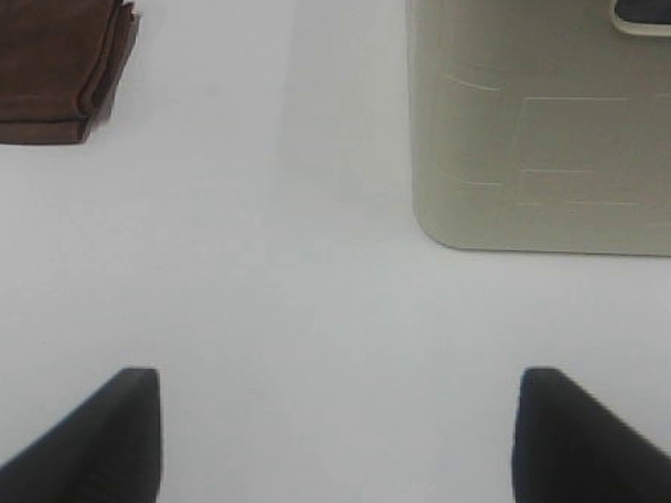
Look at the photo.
Q1. Which one is more distant from the lens: the surface at (513, 136) or the surface at (57, 209)? Tell me briefly.
A1. Farther: the surface at (57, 209)

Q2. How far off is the surface at (125, 43) from whoever took this picture? Round it. Tell me briefly.
A2. About 56 centimeters.

Q3. From the surface at (249, 58), how far is the surface at (138, 404)? Round it. Tell me briefly.
A3. Close to 48 centimeters.

Q4. In three-dimensional space, how far apart are the surface at (125, 43) and the surface at (218, 124)? Round it. Tell me briefly.
A4. 11 centimeters or so.

Q5. Camera-wise, the surface at (249, 58) or the surface at (138, 404), which is closer? Tell me briefly.
A5. That would be the surface at (138, 404).

Q6. What's the as-the-crow-flies distance from the surface at (57, 209) to the surface at (513, 136)? Round it. Tell me briefly.
A6. About 28 centimeters.

Q7. Please tell me the depth of the surface at (218, 124) as seen from the camera. Round it. Tell me briefly.
A7. Roughly 52 centimeters from the viewpoint.

